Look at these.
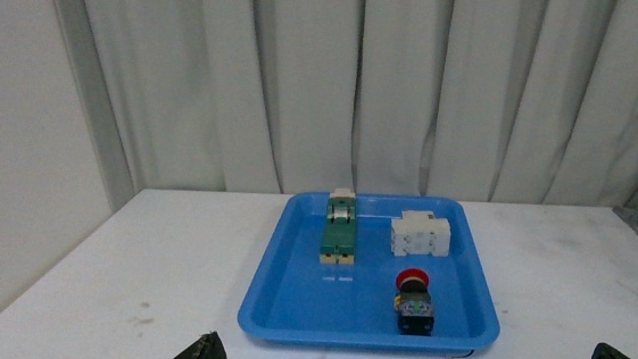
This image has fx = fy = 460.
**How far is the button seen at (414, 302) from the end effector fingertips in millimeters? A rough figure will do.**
376 mm.

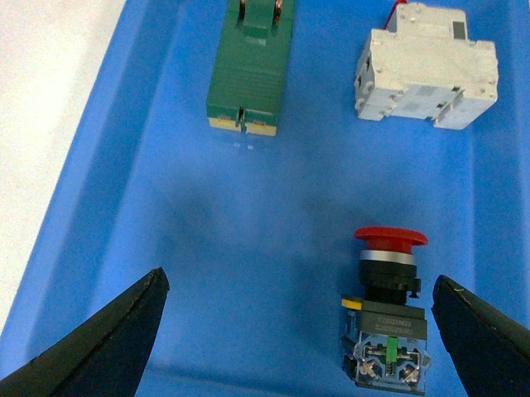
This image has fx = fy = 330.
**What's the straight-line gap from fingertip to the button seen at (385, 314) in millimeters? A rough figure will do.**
78 mm.

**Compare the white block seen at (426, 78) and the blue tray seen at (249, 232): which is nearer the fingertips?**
The blue tray.

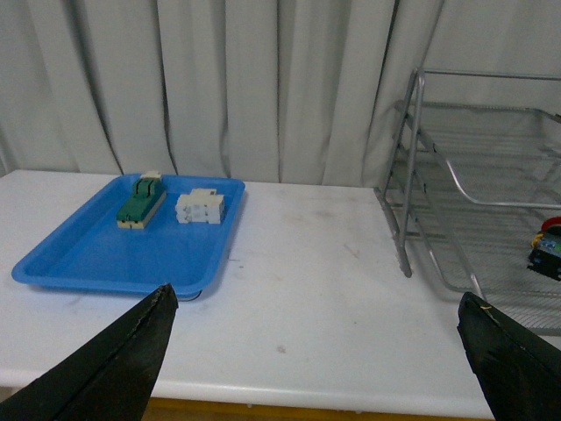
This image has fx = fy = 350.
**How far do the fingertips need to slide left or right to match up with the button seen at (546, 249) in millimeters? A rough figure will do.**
277 mm to the right.

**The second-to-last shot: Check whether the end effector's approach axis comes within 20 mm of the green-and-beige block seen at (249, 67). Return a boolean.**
False

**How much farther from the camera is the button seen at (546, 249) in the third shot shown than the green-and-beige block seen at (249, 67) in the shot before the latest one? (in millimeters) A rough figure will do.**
173 mm.

